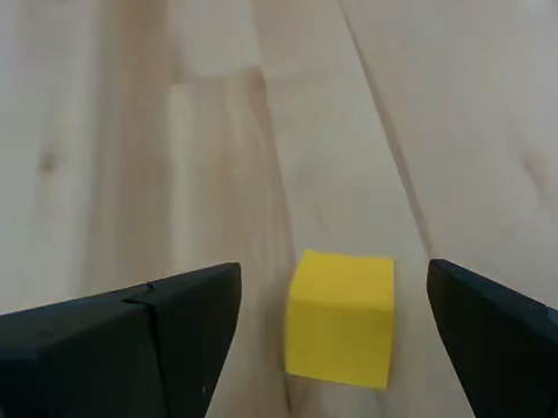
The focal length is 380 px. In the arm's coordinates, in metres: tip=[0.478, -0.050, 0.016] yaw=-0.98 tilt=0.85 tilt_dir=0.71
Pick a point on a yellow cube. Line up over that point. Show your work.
Yellow cube: pixel (341, 316)
Where the gripper would land: (334, 279)
Offset right in the image ~ 0.001 m
Offset up in the image ~ -0.011 m
Image right, in the arm's axes = (cos(yaw), sin(yaw)) = (cos(-0.98), sin(-0.98)) = (0.557, -0.830)
Image up, in the arm's axes = (-sin(yaw), cos(yaw)) = (0.830, 0.557)
Move = offset right * image right + offset up * image up = 0.001 * (0.557, -0.830) + (-0.011) * (0.830, 0.557) = (-0.009, -0.007) m
Goal = tip + move = (0.478, -0.050) + (-0.009, -0.007) = (0.469, -0.057) m
Length of the move = sqrt((-0.009)**2 + (-0.007)**2) = 0.011 m
Already lined up (within 0.02 m)? 0.011 < 0.02, so yes
